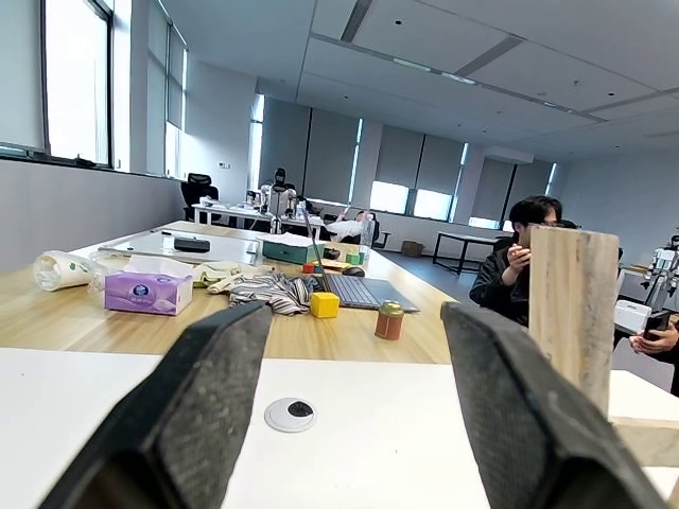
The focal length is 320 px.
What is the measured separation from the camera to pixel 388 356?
1.781 ft

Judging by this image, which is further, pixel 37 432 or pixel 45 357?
pixel 45 357

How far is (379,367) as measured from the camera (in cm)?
47.0

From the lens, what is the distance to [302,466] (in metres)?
0.287

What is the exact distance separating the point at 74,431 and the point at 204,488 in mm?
319

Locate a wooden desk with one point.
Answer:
(218, 305)

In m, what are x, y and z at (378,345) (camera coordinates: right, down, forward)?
(0.051, 0.119, 0.582)

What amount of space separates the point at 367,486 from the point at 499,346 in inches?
10.51

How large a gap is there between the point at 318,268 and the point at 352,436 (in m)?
0.708

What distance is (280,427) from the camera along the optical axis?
0.327 metres

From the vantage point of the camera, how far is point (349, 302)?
75.9 centimetres

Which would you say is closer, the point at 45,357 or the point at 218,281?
the point at 45,357

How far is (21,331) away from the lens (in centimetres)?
43.6

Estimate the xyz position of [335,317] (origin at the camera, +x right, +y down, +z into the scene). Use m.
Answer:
(-0.030, 0.080, 0.676)

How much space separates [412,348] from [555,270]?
441mm

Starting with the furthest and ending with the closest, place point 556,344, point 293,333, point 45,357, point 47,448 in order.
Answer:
point 293,333
point 45,357
point 47,448
point 556,344

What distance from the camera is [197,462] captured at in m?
0.059

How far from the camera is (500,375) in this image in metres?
0.066
